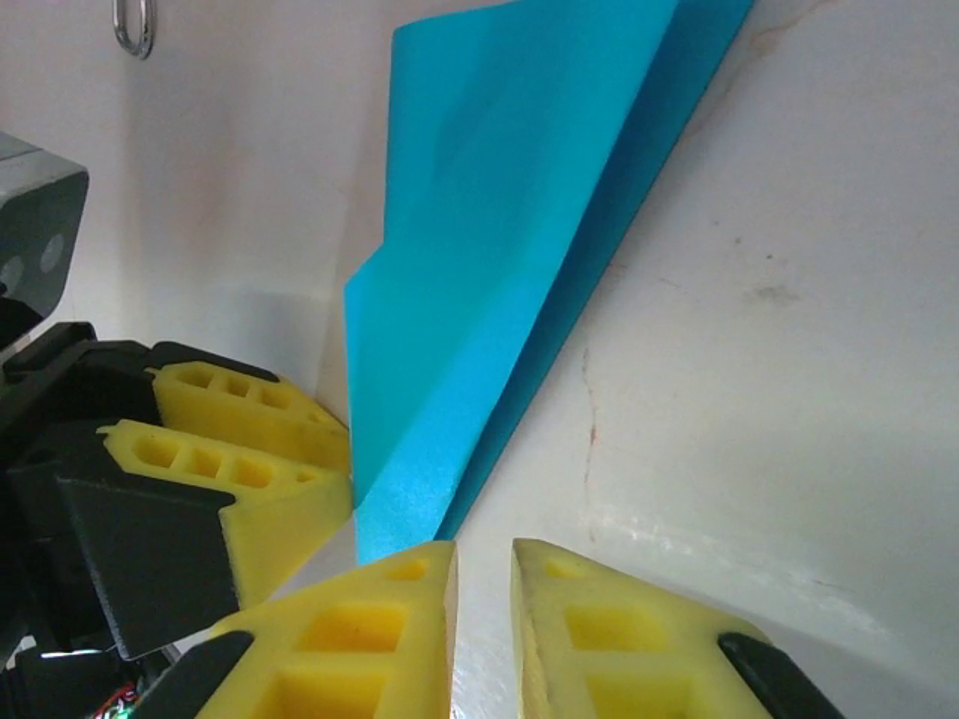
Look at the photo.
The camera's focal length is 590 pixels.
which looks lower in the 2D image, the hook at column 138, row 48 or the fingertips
the fingertips
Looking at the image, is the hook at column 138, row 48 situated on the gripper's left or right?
left
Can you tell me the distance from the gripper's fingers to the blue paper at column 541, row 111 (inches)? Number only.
3.1
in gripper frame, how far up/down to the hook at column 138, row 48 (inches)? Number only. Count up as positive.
3.1
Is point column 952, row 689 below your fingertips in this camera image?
yes
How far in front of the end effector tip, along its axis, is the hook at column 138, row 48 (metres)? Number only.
0.239
